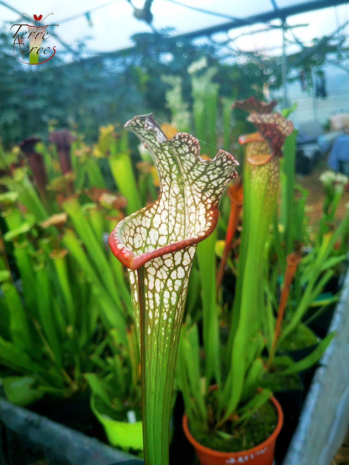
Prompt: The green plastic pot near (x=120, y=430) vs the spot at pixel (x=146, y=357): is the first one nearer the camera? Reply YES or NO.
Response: NO.

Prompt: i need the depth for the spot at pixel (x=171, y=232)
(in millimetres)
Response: 366 millimetres.

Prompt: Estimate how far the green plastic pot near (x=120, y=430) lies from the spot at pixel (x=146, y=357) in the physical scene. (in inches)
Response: 10.6 inches.

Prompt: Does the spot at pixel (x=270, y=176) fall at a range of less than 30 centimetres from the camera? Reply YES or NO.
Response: NO.

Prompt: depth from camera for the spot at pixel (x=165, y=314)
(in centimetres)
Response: 33.3 centimetres.

